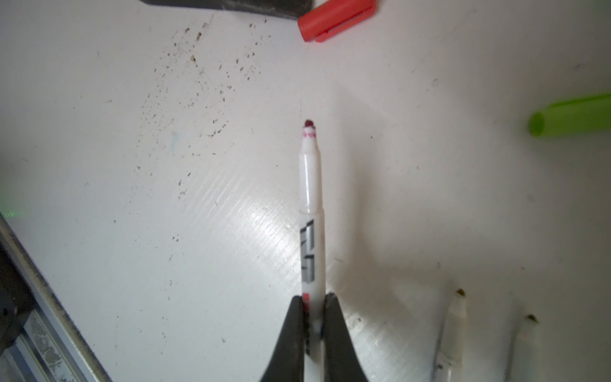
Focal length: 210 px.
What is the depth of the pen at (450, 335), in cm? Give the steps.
Real size ~ 1.0 cm
Endpoints: (442, 334), (464, 337)
Apparent size = sqrt((464 - 442)**2 + (337 - 334)**2) = 22 px
Depth = focal length * real size / apparent size = 210 * 1.0 / 22 = 9.5 cm
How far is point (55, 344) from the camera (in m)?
0.173
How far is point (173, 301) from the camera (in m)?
0.142
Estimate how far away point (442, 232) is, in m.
0.104
